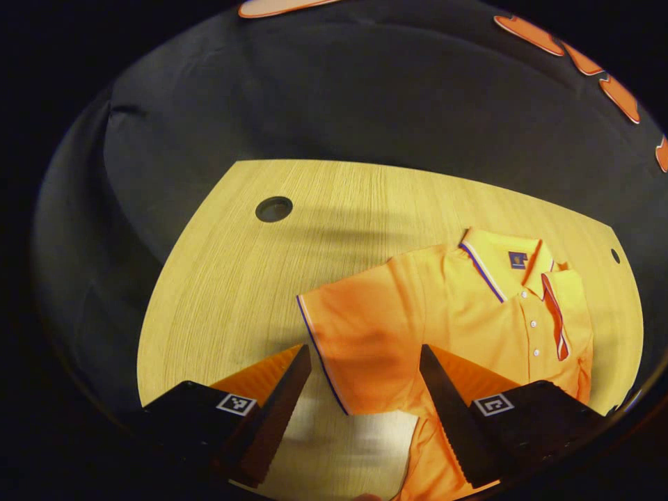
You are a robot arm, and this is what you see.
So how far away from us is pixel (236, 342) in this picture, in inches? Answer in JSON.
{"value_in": 8.1}
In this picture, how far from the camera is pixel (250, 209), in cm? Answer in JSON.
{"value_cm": 32.6}
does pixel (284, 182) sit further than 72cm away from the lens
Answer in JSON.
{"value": false}
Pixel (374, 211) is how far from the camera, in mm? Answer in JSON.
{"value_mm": 313}
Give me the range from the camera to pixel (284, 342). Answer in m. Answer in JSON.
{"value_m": 0.206}
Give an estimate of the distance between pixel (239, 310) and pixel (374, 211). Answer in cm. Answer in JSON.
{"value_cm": 23.3}
